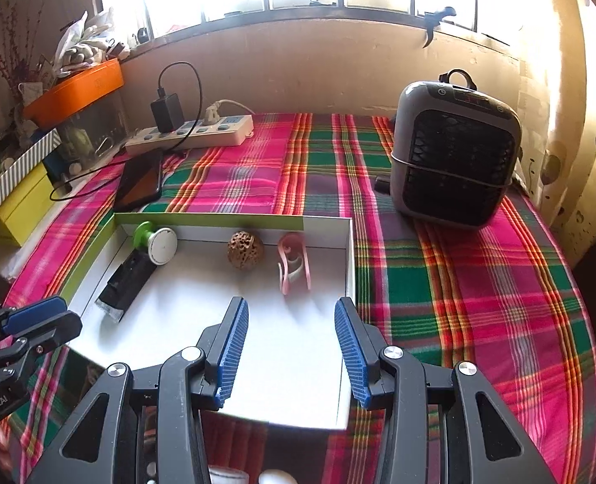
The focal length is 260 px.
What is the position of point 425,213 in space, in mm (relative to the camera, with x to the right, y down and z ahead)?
(120, -27, 220)

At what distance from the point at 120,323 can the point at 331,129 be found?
40.3cm

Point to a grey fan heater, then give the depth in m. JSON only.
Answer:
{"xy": [454, 152], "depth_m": 0.172}

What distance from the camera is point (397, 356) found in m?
0.076

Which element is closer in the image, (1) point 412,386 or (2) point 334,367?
(1) point 412,386

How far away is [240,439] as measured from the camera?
0.394ft

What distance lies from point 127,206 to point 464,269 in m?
0.388

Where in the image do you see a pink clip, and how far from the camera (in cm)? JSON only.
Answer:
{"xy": [293, 266], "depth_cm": 19.3}

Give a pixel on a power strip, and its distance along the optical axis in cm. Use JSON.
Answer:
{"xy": [191, 133], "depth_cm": 37.4}

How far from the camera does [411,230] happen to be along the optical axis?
229 millimetres

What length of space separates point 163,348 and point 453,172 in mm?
271

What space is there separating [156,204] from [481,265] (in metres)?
0.363

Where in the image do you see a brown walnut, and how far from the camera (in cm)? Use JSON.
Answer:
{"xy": [245, 250], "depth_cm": 19.3}

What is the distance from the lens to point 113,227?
222mm

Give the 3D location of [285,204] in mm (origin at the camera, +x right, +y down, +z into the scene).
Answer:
(-13, -39, 266)

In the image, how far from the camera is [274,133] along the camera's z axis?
1.300ft

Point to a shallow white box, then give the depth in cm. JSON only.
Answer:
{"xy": [191, 306], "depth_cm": 18.6}

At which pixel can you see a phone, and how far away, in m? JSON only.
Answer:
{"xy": [141, 181], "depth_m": 0.311}

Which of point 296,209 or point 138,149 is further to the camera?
point 138,149

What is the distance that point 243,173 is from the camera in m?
0.305

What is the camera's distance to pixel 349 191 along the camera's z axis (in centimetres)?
27.2

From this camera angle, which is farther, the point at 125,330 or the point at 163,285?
the point at 163,285

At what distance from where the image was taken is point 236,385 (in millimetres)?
145
